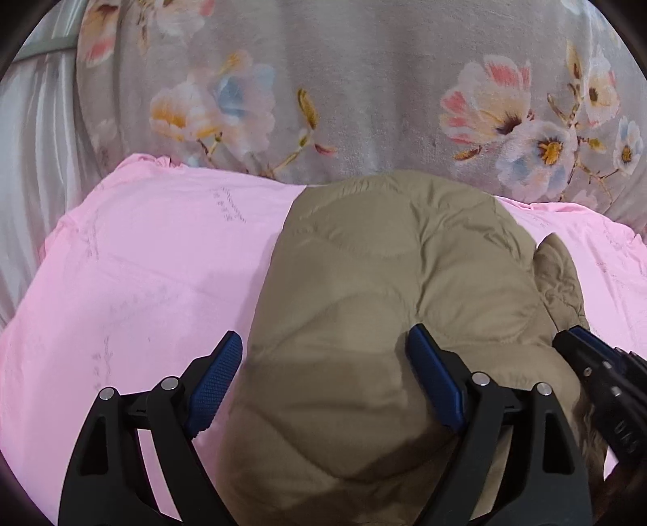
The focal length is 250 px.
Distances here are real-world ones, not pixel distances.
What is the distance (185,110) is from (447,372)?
509mm

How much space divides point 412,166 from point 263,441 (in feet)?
1.405

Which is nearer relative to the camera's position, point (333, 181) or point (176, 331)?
point (176, 331)

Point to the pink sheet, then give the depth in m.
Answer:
(142, 275), 0.218 m

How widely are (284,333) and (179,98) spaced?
0.461m

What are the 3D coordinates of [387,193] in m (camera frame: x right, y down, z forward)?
(0.049, -0.053, 0.182)

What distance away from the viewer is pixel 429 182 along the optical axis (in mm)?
189

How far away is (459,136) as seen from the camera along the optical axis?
0.330 metres

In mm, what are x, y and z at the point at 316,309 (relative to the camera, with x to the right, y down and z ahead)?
(-4, 23, 120)

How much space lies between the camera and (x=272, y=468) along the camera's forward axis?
69 millimetres

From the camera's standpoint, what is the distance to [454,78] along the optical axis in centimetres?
25.7

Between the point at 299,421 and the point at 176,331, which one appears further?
the point at 176,331

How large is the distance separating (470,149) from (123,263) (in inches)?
21.31

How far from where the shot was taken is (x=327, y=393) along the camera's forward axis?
90 mm

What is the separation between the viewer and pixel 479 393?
0.197ft

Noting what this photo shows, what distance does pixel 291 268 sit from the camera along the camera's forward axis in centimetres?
14.7

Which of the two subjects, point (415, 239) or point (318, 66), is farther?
point (318, 66)

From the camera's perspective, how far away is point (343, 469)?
0.224 ft
